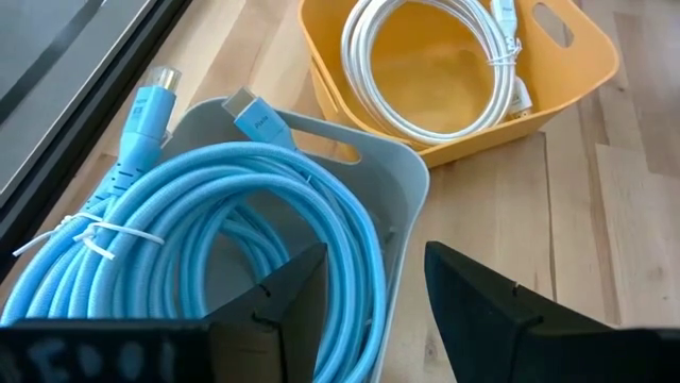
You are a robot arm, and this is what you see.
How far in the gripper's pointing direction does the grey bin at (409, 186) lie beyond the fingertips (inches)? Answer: Around 3.5 inches forward.
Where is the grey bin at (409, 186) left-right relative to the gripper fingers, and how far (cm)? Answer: For the grey bin at (409, 186): 2.7 centimeters right.
